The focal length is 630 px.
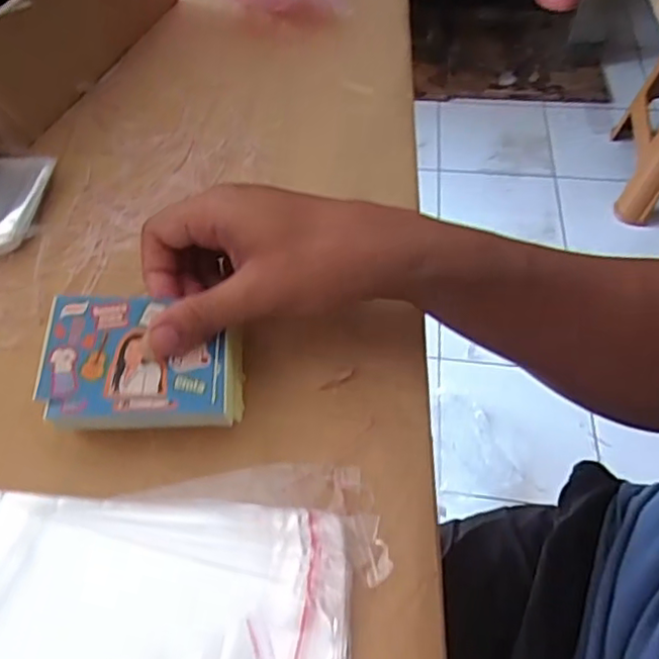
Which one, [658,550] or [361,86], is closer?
[658,550]

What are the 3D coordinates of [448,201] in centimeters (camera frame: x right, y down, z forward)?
(32.6, -36.3, 181.4)

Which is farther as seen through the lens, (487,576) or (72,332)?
(487,576)

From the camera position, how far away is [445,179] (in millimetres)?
1827

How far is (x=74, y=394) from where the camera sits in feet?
1.001

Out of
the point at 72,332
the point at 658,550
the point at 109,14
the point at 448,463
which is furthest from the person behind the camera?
the point at 448,463

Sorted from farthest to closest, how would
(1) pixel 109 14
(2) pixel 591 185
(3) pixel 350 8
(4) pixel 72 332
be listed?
(2) pixel 591 185, (3) pixel 350 8, (1) pixel 109 14, (4) pixel 72 332

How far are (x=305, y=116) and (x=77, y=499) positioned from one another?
13.05 inches

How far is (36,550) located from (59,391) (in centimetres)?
7.6

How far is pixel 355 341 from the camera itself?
36.1cm

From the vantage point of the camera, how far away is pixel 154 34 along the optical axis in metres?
0.540

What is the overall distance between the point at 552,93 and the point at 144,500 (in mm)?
2092

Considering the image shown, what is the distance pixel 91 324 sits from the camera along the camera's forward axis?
1.062 ft

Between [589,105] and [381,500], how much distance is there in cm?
201.1

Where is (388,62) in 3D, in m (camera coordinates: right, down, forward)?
(0.048, -0.225, 0.530)

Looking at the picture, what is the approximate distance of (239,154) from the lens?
45.0 cm

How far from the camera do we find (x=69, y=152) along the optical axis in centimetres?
45.3

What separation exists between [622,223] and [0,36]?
1679mm

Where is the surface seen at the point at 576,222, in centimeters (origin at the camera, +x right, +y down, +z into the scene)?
(64.5, -28.7, 175.4)

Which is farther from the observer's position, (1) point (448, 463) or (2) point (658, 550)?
(1) point (448, 463)

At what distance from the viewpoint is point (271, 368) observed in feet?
1.172

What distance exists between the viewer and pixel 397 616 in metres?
0.289

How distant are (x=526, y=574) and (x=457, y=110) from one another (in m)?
1.794
